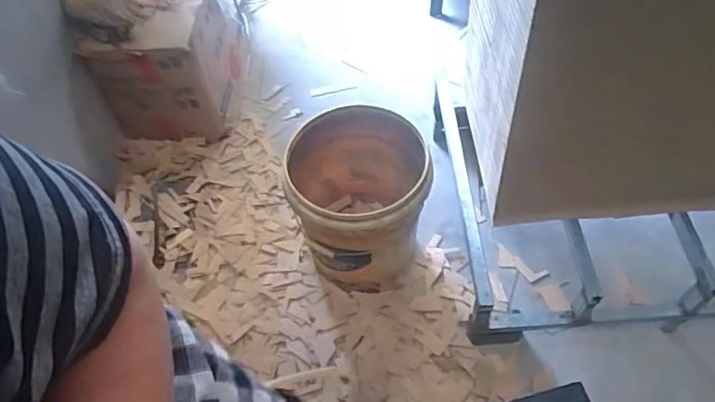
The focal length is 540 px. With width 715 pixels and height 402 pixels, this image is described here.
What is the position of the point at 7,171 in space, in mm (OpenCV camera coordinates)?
(-143, -12, 223)

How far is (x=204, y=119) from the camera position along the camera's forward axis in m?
1.612

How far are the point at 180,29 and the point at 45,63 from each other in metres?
0.364

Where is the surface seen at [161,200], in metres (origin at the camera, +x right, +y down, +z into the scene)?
(-0.545, -0.001, 1.518)

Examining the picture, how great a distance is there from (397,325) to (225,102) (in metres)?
0.878

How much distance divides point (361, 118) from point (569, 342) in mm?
717

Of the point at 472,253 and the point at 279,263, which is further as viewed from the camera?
the point at 279,263

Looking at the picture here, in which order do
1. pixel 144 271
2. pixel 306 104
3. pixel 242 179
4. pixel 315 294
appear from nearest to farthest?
1. pixel 144 271
2. pixel 315 294
3. pixel 242 179
4. pixel 306 104

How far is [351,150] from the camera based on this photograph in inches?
53.78

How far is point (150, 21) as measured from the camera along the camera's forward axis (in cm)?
139.5

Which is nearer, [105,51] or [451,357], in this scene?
[451,357]

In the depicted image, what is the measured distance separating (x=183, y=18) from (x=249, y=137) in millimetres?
421

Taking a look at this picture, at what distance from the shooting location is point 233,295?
1.405 metres

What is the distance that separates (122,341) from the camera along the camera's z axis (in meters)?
0.288

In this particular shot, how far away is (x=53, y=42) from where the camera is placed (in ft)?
4.606

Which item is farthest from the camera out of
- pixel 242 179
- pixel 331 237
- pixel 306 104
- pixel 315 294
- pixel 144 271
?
pixel 306 104

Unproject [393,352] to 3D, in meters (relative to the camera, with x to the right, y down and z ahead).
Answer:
(0.083, 0.353, 1.269)

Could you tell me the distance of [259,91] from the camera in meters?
1.866

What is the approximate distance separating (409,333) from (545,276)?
391mm

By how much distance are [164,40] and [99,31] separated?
16.0 centimetres

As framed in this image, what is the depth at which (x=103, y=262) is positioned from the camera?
10.41 inches

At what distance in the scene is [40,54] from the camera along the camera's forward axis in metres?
1.394
